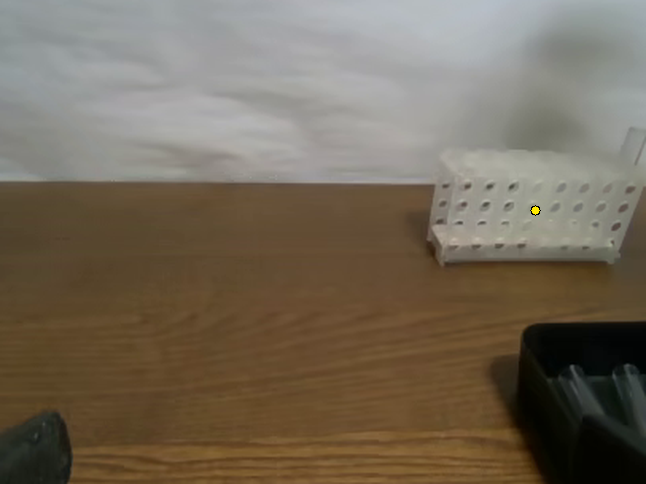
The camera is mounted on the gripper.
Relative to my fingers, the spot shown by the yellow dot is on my right.
